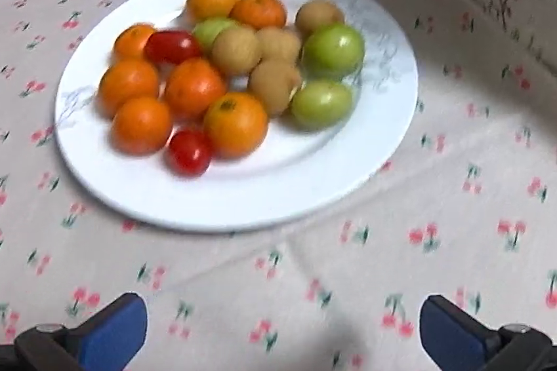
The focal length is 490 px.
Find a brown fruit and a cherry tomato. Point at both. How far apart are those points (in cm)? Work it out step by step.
Brown fruit: at (273, 81), depth ≈ 23.9 cm
Cherry tomato: at (189, 152), depth ≈ 22.6 cm
Difference across the image ≈ 5.3 cm
Depth difference = 23.9 - 22.6 = 1.3 cm
Distance = sqrt(difference across the image^2 + depth difference^2) = sqrt(5.3^2 + 1.3^2) = 5.5 cm
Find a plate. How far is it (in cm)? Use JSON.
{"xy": [298, 173], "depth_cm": 22.9}
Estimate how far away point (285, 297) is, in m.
0.20
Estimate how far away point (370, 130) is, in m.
0.24
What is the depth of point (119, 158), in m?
0.24
